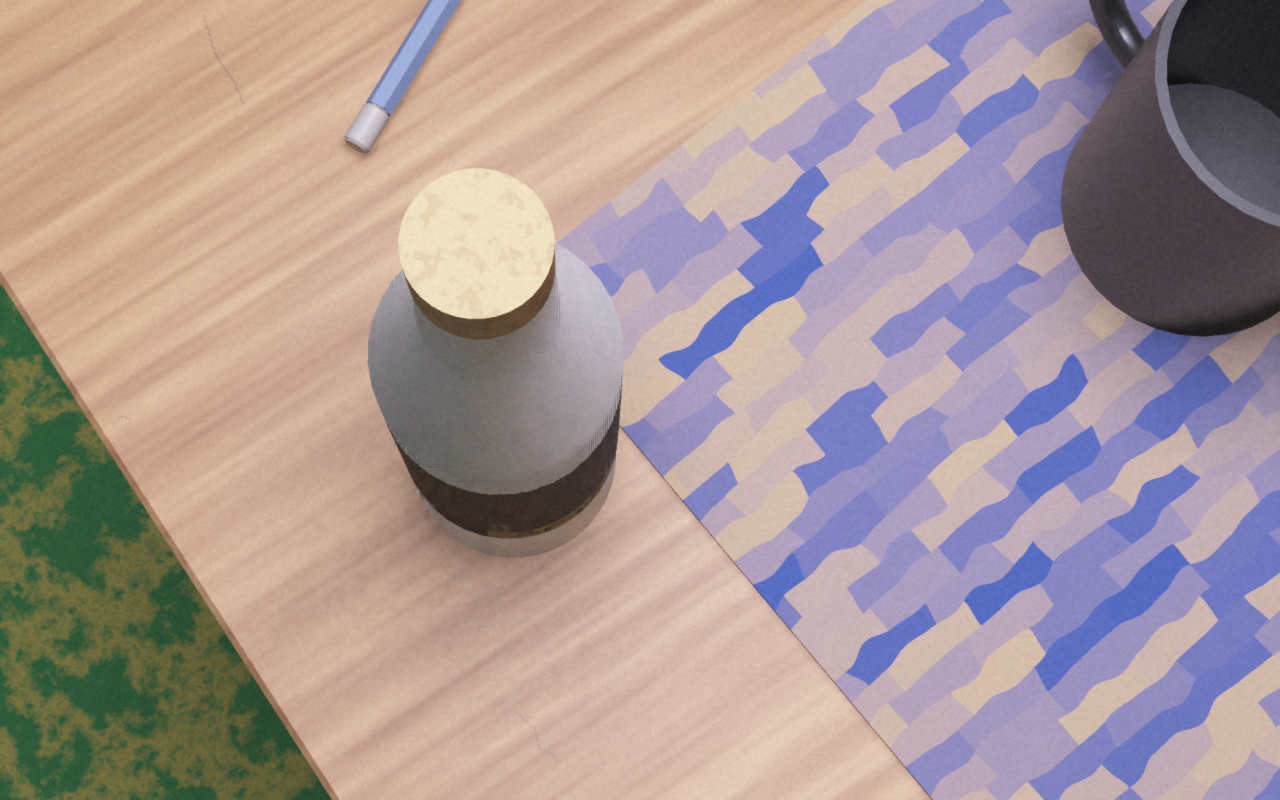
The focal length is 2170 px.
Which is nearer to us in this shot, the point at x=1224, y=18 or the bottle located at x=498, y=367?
The bottle located at x=498, y=367.

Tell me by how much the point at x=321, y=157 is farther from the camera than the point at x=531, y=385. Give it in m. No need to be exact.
About 0.19 m.

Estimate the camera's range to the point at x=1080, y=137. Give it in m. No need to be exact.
About 0.65 m.

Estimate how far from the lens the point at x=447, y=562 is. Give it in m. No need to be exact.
About 0.64 m.

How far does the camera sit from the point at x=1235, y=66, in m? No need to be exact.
About 0.65 m.

